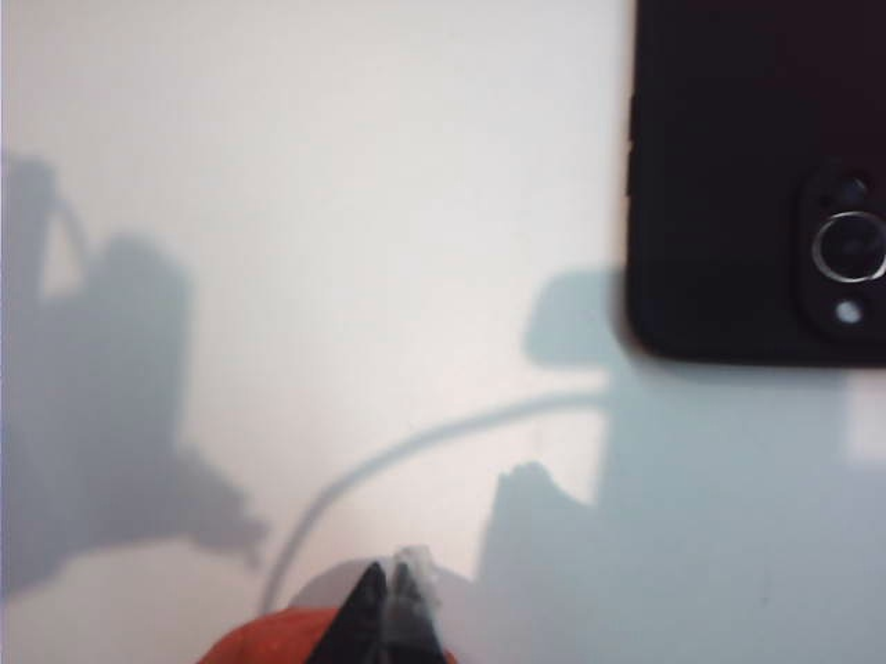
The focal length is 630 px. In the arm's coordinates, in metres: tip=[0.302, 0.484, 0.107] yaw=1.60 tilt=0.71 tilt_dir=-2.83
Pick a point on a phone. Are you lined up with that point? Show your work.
Phone: pixel (762, 166)
Where the gripper would land if it went straight down: (478, 511)
Gap right in the picture ≈ 0.064 m
Gap up in the picture ≈ 0.078 m
Picture right, in the arm's axes = (cos(yaw), sin(yaw)) = (cos(1.60), sin(1.60)) = (-0.029, 1.000)
Picture up, in the arm's axes = (-sin(yaw), cos(yaw)) = (-1.000, -0.029)
Move = gap right · picture right + gap up · picture up = 0.064 · (-0.029, 1.000) + 0.078 · (-1.000, -0.029) = (-0.080, 0.062) m
Target = tip + move = (0.302, 0.484) + (-0.080, 0.062) = (0.222, 0.546) m
Length of the move = √((-0.080)² + 0.062²) = 0.101 m
Lined up (within 0.02 m)? 0.101 ≥ 0.02, so no
